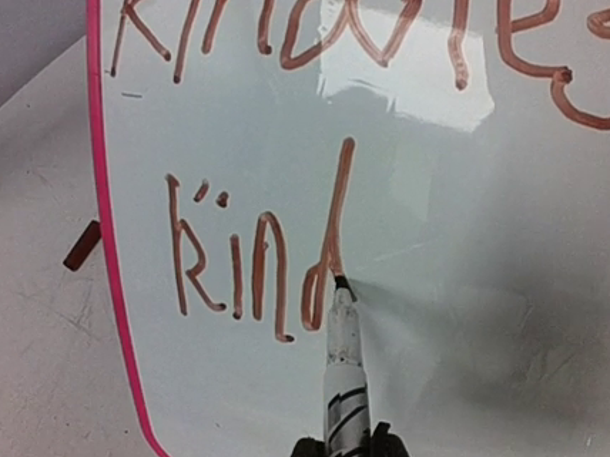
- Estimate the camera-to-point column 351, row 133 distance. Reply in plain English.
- From the viewpoint of this photo, point column 351, row 133 is 12.1 cm away.
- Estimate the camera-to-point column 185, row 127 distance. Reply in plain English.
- From the viewpoint of this photo, point column 185, row 127 is 14.2 cm away.
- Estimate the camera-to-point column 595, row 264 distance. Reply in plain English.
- From the viewpoint of this photo, point column 595, row 264 is 10.6 cm away.
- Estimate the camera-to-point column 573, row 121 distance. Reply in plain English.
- From the viewpoint of this photo, point column 573, row 121 is 9.7 cm away.
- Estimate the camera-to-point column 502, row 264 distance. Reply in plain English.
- From the viewpoint of this photo, point column 502, row 264 is 11.7 cm away.
